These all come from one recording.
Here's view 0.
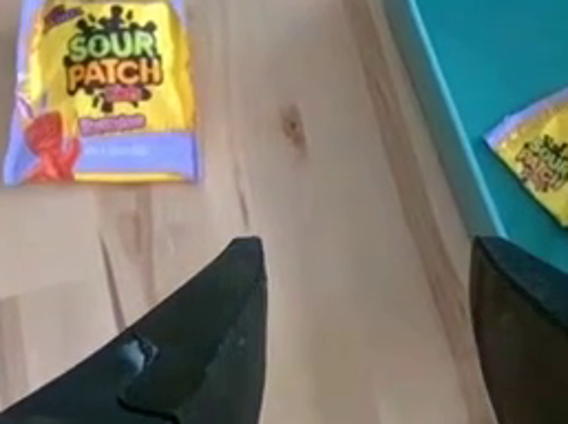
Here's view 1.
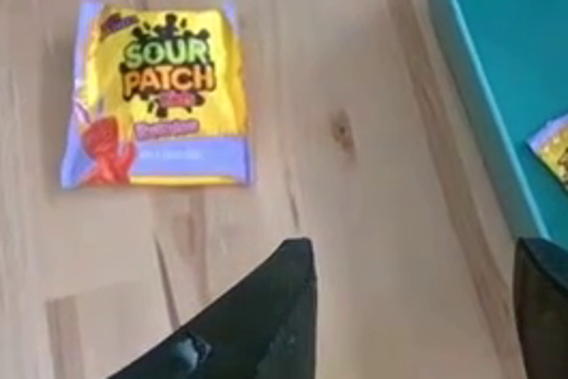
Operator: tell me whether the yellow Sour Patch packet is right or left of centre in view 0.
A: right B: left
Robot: B: left
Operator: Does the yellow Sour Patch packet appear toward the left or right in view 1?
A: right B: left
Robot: B: left
